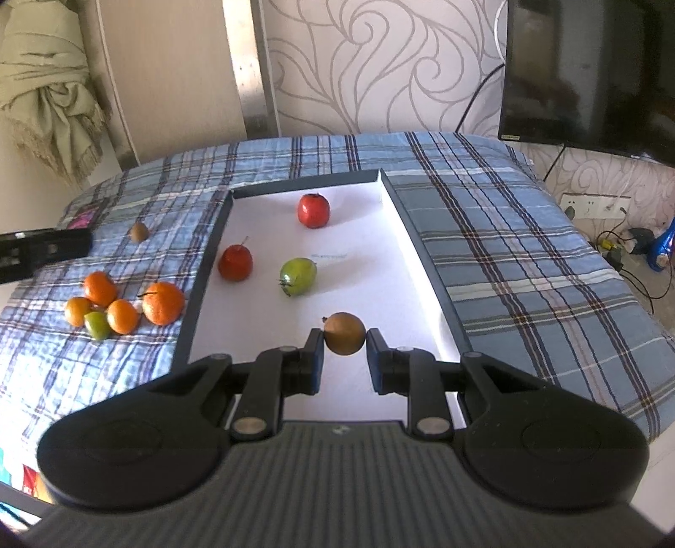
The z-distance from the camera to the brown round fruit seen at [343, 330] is 13.2 centimetres.
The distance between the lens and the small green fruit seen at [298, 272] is 23.9 centimetres.
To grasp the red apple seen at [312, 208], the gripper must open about 3.3 centimetres.
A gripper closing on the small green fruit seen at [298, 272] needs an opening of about 2.8 centimetres.
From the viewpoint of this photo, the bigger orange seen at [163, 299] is 23.2 centimetres away.
